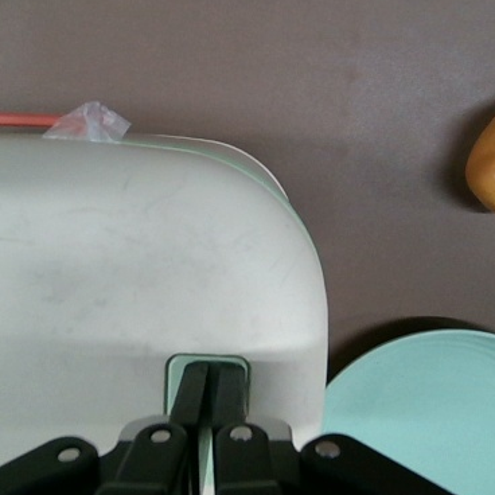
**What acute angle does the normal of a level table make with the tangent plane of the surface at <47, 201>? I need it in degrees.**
66

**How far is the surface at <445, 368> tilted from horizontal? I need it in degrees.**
9

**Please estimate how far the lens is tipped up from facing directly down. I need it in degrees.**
14

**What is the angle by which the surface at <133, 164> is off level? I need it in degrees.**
58

